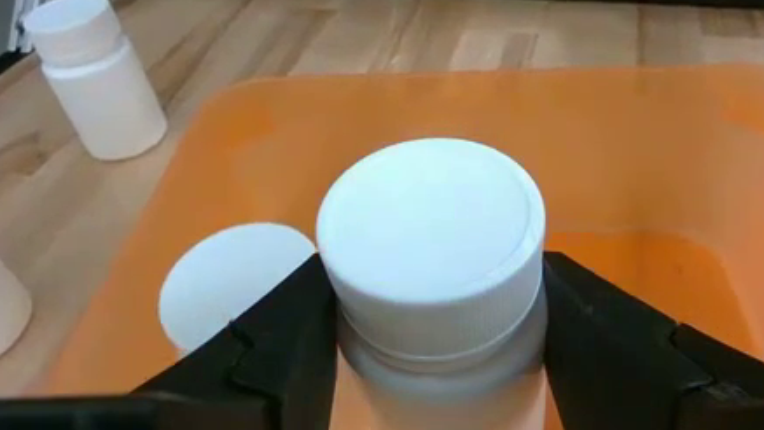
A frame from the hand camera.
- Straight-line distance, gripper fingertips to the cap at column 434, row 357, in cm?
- roughly 1.5 centimeters
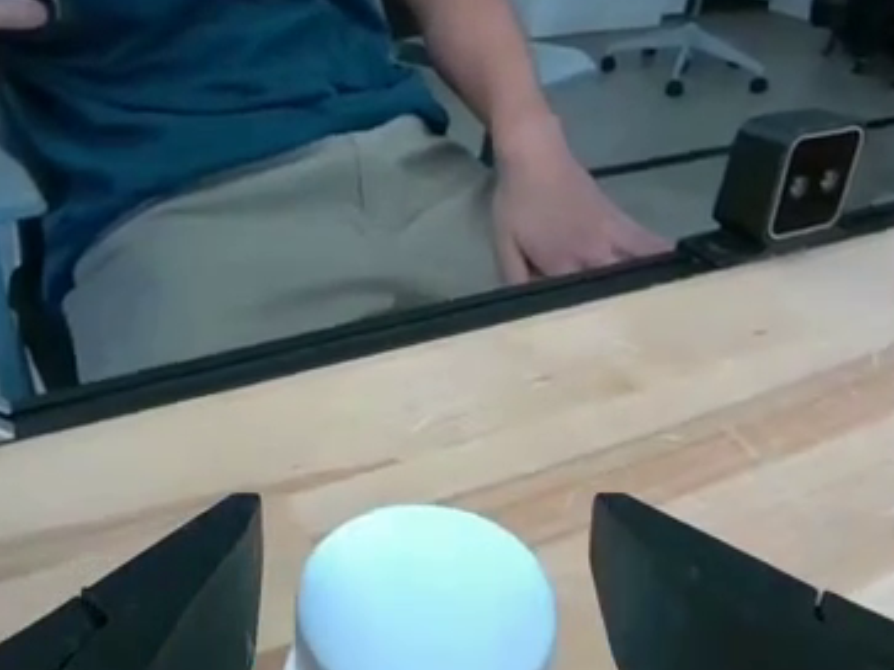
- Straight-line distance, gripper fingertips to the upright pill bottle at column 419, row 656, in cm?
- roughly 1.7 centimeters
